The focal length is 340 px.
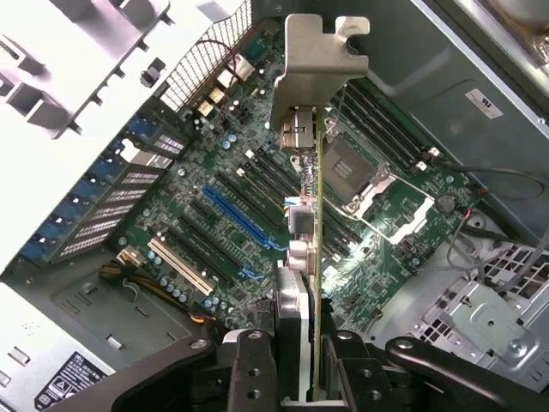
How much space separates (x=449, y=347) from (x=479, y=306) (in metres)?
0.073

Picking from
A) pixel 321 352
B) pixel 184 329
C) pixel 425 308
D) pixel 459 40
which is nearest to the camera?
pixel 321 352

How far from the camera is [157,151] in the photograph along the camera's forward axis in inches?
11.56

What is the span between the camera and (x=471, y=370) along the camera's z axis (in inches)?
3.49

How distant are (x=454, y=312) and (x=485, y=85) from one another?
0.647ft

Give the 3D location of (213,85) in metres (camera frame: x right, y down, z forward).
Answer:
(-0.062, -0.128, 0.344)

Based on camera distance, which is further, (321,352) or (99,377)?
(99,377)

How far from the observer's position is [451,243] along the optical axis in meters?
0.368

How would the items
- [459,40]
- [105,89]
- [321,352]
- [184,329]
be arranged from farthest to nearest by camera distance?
[105,89]
[184,329]
[459,40]
[321,352]

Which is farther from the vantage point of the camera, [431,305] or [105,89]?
[431,305]

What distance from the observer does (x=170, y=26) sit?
374 millimetres

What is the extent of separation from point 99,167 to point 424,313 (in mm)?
382

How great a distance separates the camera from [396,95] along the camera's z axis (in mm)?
359

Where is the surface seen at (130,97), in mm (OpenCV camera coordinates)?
(-92, -73, 216)

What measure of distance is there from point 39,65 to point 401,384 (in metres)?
0.445

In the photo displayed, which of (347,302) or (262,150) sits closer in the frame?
(262,150)

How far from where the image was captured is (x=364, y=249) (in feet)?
1.245

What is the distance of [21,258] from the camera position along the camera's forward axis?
256 mm

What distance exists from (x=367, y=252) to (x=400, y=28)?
0.734ft

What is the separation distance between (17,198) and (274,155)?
0.297 meters

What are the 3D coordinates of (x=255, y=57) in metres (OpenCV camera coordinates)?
(-0.020, -0.162, 0.358)

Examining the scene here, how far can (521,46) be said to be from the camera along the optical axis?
395 millimetres

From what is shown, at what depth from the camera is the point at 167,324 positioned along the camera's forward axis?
0.335 metres
